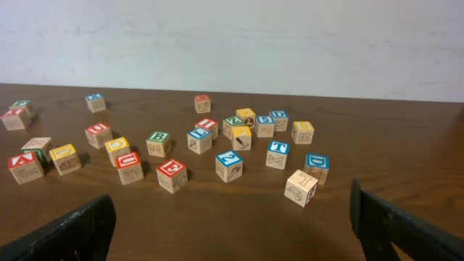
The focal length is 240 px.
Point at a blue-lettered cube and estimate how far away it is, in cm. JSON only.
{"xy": [229, 162], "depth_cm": 33.0}
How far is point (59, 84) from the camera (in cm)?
64.0
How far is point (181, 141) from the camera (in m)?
0.42
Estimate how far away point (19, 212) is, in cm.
28.9
